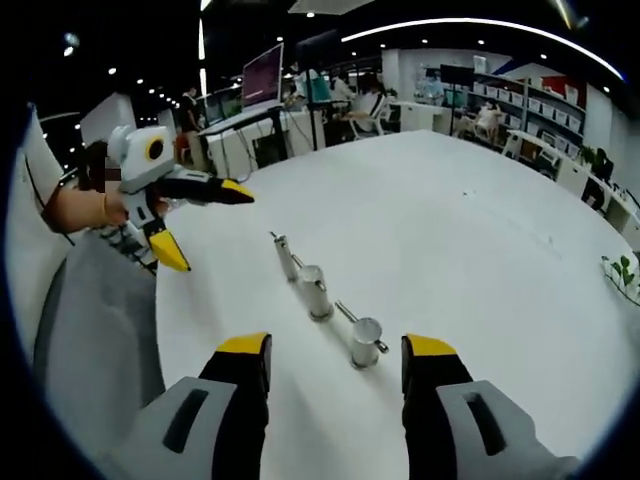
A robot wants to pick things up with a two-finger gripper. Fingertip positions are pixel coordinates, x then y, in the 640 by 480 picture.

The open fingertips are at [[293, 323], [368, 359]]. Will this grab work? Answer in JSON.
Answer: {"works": false, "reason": "finger_hits_object"}

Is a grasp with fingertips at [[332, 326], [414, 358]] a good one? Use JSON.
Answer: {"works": true}

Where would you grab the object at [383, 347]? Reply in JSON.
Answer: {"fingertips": [[341, 377], [384, 317]]}

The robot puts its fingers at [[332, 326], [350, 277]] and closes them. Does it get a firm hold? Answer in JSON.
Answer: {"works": false, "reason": "slips"}

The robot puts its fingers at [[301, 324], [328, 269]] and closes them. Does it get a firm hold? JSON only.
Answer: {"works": true}

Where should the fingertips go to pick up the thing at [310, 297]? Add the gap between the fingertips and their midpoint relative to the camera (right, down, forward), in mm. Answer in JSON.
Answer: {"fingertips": [[309, 312], [327, 279]], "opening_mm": 40, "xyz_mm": [-10, 46, 188]}

